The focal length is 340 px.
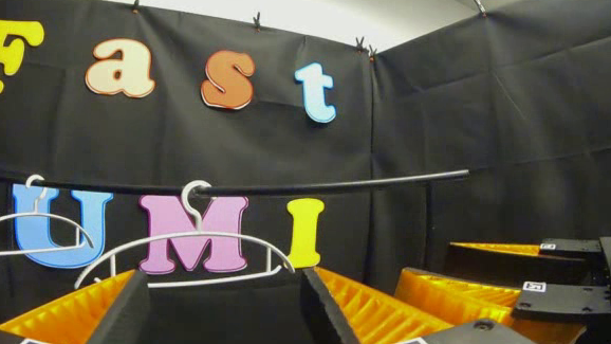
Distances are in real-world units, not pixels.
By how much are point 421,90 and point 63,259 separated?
3.955ft

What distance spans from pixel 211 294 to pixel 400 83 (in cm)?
96.3

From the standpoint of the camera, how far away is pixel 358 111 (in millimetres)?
1072

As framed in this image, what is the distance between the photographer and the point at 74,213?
0.71 meters

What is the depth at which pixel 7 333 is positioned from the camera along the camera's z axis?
58mm

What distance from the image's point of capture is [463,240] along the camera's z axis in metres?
0.93

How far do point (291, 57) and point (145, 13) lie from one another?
1.730 feet

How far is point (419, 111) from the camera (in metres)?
1.05

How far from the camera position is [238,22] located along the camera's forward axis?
1039 millimetres

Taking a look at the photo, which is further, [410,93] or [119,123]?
[410,93]

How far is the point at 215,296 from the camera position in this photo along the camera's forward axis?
0.93 meters

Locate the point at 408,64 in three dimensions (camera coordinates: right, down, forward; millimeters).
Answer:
(378, -404, 1097)

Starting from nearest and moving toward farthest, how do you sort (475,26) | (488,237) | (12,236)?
1. (12,236)
2. (488,237)
3. (475,26)

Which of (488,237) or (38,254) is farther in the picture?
(488,237)

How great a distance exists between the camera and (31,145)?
0.67m

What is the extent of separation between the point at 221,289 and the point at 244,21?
1020mm

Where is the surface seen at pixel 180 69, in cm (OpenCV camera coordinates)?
(-37.0, -34.6, 91.6)

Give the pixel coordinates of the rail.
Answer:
[237,187]
